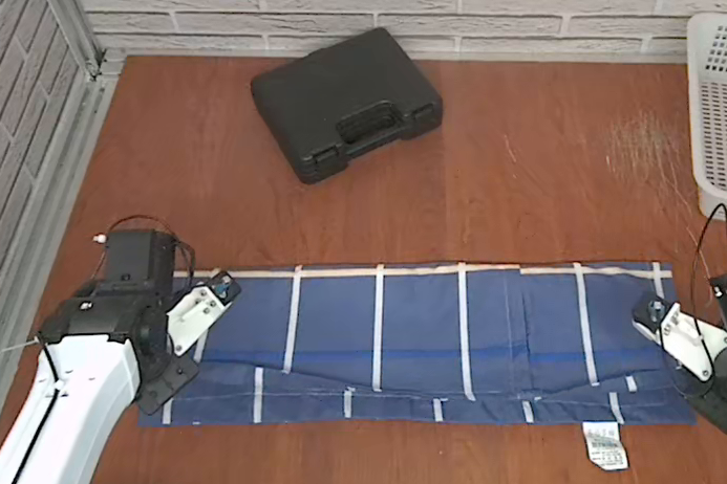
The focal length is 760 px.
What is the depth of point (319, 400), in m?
0.882
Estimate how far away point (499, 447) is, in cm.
85.1
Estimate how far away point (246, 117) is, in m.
1.136
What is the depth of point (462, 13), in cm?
120.7
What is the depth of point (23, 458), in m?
0.472
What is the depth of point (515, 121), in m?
1.162
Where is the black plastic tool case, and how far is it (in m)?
(342, 100), 1.132 m
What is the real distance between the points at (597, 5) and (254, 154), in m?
0.577
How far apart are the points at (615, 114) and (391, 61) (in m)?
0.354
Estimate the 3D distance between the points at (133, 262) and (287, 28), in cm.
62.4
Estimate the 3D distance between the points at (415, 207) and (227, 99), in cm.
35.3
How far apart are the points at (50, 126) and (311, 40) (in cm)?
42.2
